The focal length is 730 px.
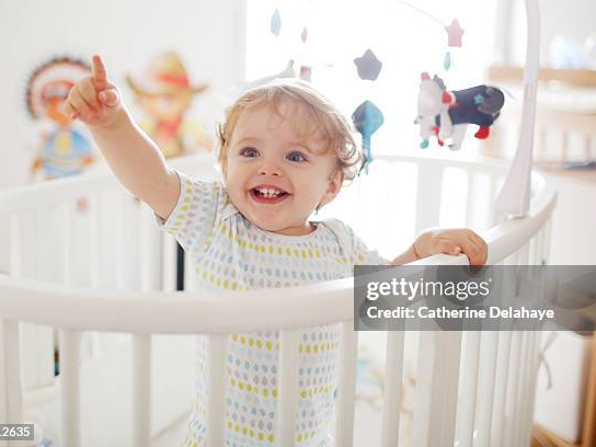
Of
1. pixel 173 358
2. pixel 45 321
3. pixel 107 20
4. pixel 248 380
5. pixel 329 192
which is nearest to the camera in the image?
pixel 45 321

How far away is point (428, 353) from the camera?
0.83 meters

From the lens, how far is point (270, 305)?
67 centimetres

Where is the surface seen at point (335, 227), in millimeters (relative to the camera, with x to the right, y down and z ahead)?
(56, 6, 1081)

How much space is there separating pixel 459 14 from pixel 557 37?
430 mm

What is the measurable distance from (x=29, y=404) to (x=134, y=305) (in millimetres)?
716

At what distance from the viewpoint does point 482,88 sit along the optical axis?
120cm

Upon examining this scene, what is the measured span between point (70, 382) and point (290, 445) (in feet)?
0.72

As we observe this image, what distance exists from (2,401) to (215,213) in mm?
404

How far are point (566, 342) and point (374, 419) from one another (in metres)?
0.59

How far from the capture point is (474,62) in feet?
9.43

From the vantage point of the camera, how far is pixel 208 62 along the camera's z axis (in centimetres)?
221

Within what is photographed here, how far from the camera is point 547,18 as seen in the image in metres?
2.63

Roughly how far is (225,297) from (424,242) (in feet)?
1.46

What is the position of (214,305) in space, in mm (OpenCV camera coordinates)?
(-75, 73, 650)

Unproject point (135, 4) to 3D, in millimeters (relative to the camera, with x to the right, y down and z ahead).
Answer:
(-456, -613, 2036)

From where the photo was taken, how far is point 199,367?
3.29ft

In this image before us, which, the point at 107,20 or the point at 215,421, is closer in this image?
the point at 215,421

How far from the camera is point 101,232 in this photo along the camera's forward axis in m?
1.45

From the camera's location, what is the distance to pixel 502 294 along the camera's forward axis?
39.8 inches

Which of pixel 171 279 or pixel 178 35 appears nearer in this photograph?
pixel 171 279

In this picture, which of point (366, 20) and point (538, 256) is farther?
point (366, 20)

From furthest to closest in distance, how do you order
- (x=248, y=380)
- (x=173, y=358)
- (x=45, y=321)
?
(x=173, y=358), (x=248, y=380), (x=45, y=321)
